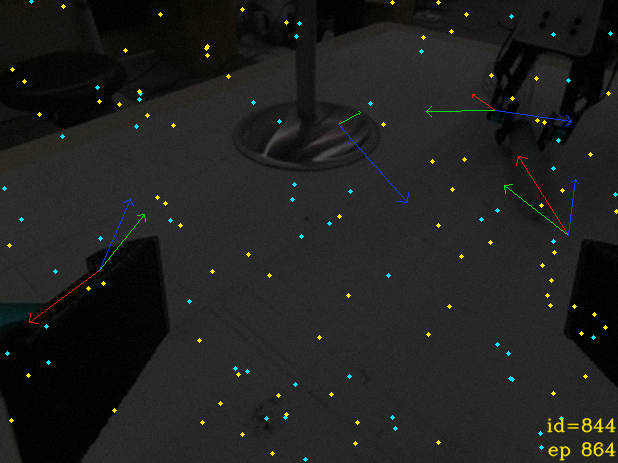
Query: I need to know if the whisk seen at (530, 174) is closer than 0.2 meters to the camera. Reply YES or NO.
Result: NO
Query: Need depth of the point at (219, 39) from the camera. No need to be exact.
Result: The camera is 2.2 meters from the point at (219, 39).
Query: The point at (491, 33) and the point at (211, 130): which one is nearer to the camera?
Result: The point at (211, 130) is nearer.
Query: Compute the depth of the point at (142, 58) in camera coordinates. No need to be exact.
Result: 2.4 meters or so.
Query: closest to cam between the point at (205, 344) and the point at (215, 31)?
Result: The point at (205, 344) is closer to the camera.
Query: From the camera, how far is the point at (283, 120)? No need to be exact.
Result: The depth is 0.4 meters.
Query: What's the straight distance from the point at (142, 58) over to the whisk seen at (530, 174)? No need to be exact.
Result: Somewhere around 2.5 meters.
